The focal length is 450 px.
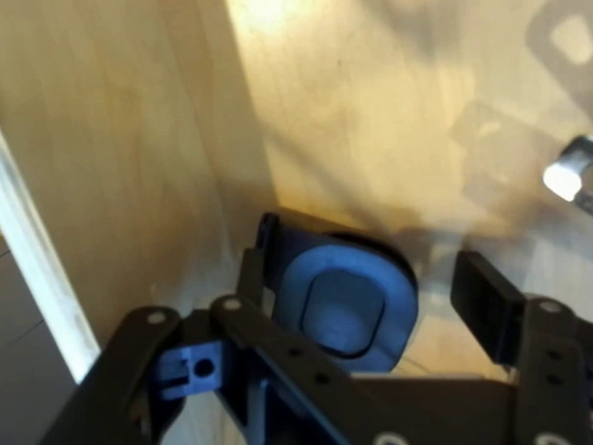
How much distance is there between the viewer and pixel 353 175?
0.556ft

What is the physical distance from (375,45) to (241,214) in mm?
82

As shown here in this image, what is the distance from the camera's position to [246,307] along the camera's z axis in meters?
0.12

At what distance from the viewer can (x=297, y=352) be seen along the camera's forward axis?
0.09 metres

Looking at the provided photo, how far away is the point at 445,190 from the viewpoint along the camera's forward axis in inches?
6.45

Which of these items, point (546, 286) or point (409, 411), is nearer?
point (409, 411)

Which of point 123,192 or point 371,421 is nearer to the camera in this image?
point 371,421

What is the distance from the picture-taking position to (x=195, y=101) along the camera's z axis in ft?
0.56

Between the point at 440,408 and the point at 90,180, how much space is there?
9.8cm

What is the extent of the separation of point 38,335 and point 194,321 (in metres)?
0.63

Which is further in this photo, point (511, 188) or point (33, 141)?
point (511, 188)

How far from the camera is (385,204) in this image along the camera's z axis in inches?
6.74

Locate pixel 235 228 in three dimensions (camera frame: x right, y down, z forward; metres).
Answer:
(-0.026, 0.002, 0.190)

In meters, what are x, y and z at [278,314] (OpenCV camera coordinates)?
(-0.006, 0.033, 0.164)

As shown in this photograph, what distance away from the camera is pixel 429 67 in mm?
148

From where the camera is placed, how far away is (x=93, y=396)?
0.08 m

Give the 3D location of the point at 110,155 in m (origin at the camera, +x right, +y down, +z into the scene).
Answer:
(-0.052, -0.019, 0.125)

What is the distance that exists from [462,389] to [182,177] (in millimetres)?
112

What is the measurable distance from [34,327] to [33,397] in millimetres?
217

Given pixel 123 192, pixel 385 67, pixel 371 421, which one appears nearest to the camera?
pixel 371 421

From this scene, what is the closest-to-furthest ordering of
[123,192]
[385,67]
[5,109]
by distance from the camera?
[5,109], [123,192], [385,67]

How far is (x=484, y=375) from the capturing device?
0.19 metres

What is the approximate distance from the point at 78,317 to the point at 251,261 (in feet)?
0.18
